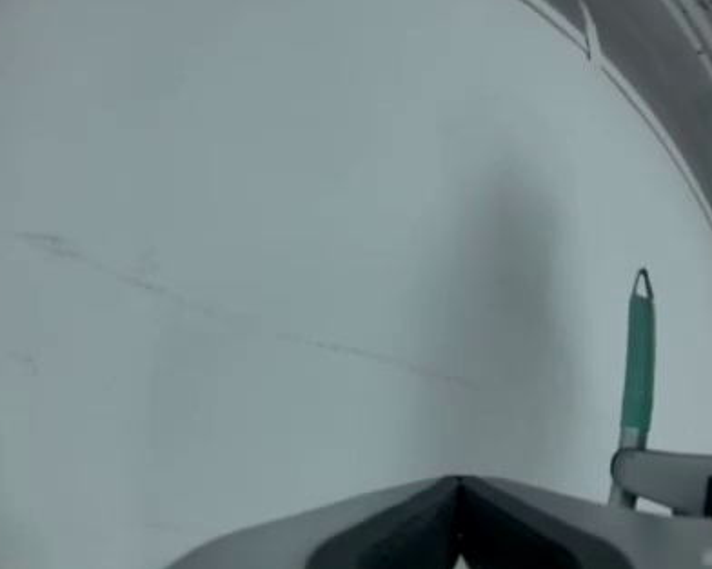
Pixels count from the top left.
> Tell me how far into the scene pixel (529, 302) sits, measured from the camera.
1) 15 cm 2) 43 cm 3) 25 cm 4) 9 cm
3) 25 cm
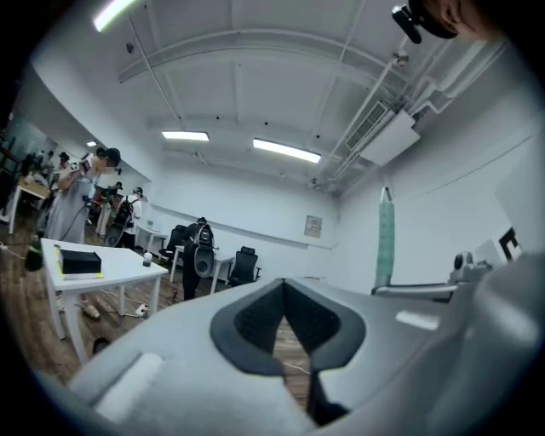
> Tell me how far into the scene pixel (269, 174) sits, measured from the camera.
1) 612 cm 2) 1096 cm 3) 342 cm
3) 342 cm
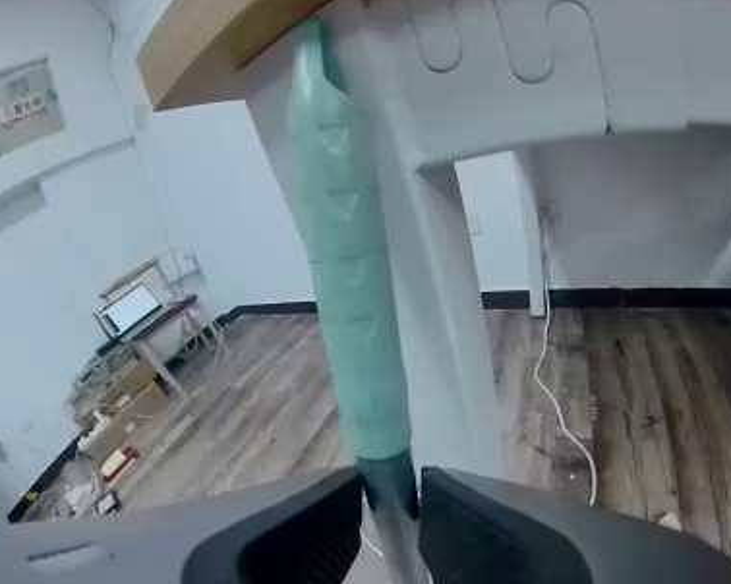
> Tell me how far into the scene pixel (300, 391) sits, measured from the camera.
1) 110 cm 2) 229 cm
1) 110 cm
